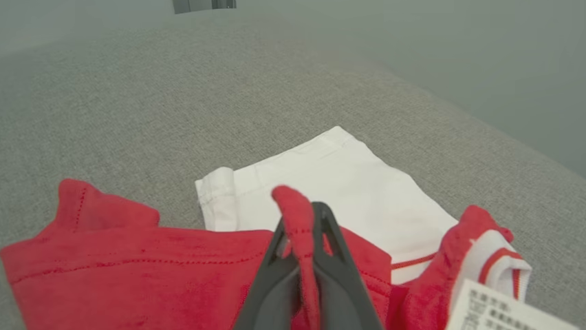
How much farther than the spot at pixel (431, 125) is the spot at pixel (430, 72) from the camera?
~33.3 centimetres
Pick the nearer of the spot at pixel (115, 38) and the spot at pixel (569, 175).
The spot at pixel (569, 175)
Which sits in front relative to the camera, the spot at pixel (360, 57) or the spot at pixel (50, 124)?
The spot at pixel (50, 124)
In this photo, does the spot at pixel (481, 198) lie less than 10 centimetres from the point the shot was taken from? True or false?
False
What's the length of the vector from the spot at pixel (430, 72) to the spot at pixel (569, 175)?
~39.0 centimetres
